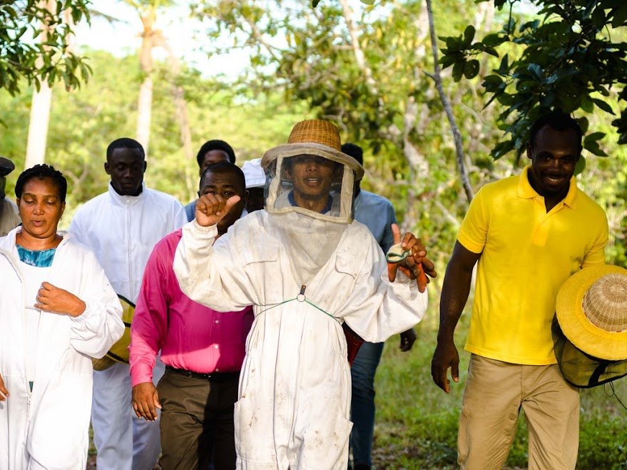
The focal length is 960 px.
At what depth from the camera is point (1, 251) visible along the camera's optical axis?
14.9ft

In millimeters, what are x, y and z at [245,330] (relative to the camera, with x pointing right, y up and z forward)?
(-347, -490, 4882)

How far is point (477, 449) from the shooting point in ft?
16.2

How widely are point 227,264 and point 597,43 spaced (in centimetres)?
306

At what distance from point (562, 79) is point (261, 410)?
289cm

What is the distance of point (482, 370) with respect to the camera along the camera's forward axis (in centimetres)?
493

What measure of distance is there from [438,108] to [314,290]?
892 cm

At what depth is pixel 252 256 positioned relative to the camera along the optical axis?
13.6ft

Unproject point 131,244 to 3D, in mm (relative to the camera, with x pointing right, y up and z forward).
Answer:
(-1277, -68, 6650)

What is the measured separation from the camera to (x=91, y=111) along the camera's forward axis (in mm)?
35167

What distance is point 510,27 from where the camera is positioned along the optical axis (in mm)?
6116

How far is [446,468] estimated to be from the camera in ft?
24.8

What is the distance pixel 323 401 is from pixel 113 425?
2.58m

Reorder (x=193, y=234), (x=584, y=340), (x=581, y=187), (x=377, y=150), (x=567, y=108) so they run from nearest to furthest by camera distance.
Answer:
1. (x=193, y=234)
2. (x=584, y=340)
3. (x=567, y=108)
4. (x=377, y=150)
5. (x=581, y=187)

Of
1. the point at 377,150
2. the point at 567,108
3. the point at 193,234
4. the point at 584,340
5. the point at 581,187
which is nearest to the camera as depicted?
the point at 193,234

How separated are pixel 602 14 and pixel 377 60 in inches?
319

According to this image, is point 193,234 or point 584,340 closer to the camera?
point 193,234

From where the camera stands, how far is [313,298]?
4.15 metres

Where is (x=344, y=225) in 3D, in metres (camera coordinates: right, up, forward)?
(0.14, 0.04, 4.19)

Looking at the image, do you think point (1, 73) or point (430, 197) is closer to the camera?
point (1, 73)

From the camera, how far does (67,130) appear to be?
34.2 metres

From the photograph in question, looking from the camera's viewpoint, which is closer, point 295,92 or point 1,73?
point 1,73

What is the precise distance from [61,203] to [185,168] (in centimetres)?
2847
